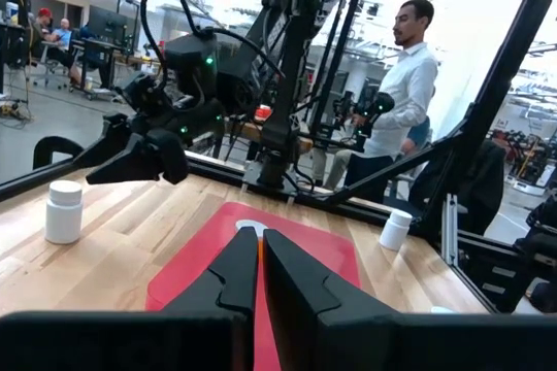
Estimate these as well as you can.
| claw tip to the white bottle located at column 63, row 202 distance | 351 millimeters |
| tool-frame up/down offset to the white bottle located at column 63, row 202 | down by 93 millimeters |
